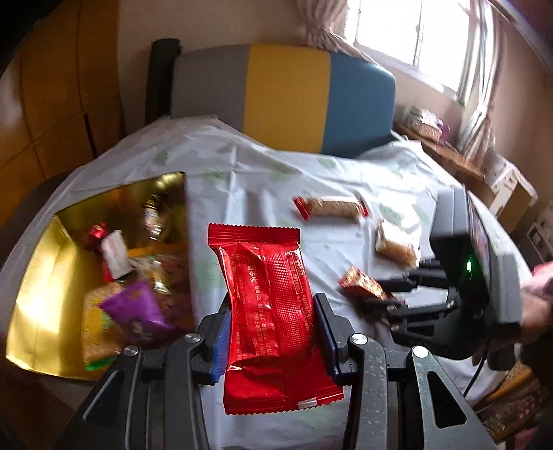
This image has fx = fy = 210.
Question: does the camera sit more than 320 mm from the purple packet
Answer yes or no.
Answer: No.

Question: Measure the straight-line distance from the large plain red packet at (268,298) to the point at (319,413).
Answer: 126 mm.

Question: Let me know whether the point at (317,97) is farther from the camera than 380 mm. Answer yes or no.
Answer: Yes.

